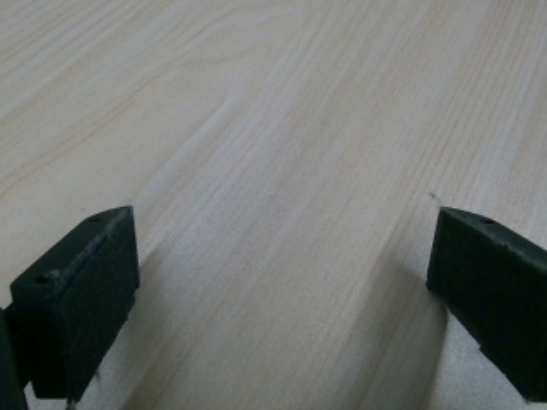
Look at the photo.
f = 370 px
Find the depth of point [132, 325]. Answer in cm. Measured from the camera, point [132, 325] is 9.5 centimetres away.
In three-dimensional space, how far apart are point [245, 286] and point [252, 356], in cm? The segment joining point [245, 286] and point [252, 356] has a length of 1.8 centimetres.
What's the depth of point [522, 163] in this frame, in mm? Along the camera's viewing axis, point [522, 163] is 127 millimetres out.
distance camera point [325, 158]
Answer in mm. Point [325, 158] lies at roughly 124 millimetres from the camera.
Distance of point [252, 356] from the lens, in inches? Along the camera's viewing axis, point [252, 356] is 3.7 inches out.
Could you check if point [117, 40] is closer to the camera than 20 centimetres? Yes
